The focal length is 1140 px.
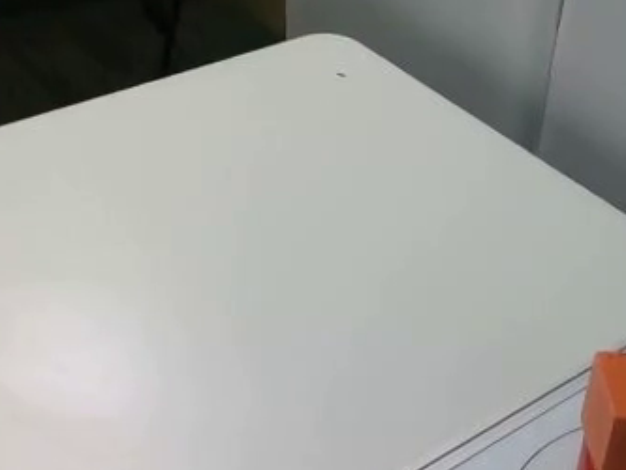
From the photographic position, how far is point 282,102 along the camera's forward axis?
3.291ft

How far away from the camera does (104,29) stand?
2.815 metres

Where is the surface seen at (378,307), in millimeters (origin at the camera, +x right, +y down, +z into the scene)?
(45, 50, 782)

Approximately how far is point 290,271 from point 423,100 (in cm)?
27.8

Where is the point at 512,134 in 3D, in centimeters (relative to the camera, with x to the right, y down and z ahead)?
(18.3, -9.2, 104.6)

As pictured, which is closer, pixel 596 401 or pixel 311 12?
pixel 596 401

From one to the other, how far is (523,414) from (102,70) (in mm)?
2100

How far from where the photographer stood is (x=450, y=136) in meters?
0.970

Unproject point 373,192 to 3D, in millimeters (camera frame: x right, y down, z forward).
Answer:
(47, -33, 895)

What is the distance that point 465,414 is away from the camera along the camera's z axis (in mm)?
703

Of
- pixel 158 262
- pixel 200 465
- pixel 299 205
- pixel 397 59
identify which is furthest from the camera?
pixel 397 59

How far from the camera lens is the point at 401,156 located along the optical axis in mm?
939

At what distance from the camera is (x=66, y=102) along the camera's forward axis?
2.531 m

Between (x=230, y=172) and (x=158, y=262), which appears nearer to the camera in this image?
(x=158, y=262)

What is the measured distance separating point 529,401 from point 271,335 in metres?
0.173

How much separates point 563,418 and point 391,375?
0.110 metres

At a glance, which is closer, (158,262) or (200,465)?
(200,465)

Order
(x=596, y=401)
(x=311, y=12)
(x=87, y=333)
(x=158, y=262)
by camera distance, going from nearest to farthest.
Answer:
(x=596, y=401), (x=87, y=333), (x=158, y=262), (x=311, y=12)

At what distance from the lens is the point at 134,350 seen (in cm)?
73.8

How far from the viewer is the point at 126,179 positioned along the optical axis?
0.894m

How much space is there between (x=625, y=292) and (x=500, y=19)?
30.8 cm

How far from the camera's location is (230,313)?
77.2cm

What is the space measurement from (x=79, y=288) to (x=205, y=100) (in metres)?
0.272
